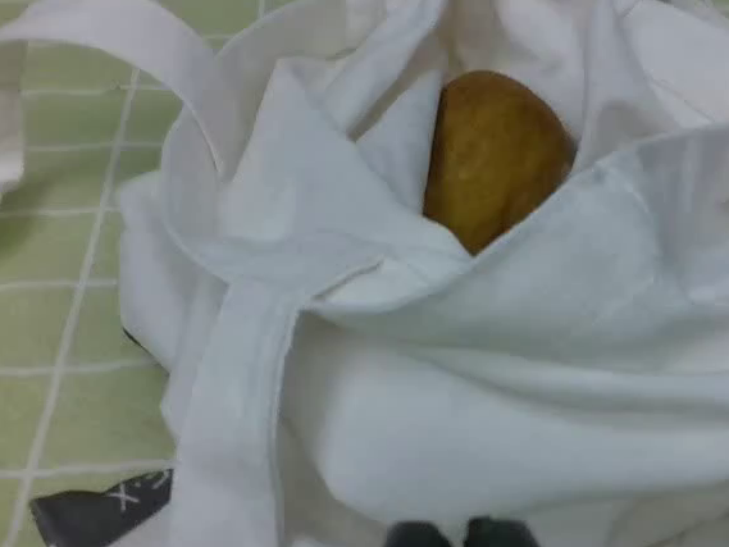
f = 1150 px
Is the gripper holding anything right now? Nothing that can be seen
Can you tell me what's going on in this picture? An open white fabric bag with a rounded brownish-yellow object inside lies on a green surface with a pale grid pattern, and dark gripper tips show at the bottom edge.
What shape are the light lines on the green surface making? They cross each other to form a grid of four-sided cells.
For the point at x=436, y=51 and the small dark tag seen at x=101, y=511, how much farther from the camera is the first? 73 mm
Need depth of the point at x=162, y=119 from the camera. 437 mm
